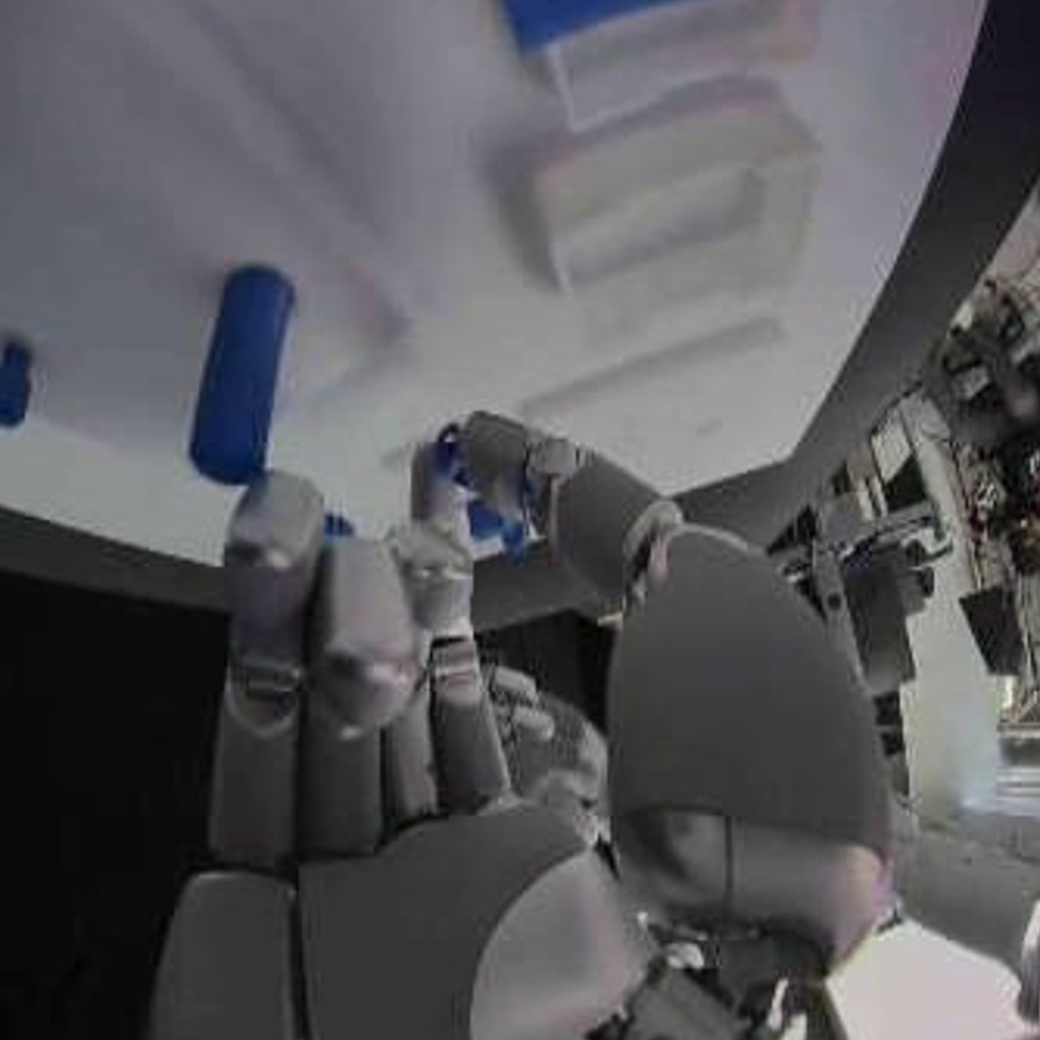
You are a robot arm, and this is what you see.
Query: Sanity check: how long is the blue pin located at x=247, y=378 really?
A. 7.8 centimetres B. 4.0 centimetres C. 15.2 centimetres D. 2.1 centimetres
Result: B. 4.0 centimetres
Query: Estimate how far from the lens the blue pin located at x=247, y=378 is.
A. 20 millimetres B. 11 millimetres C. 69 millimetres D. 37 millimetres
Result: C. 69 millimetres
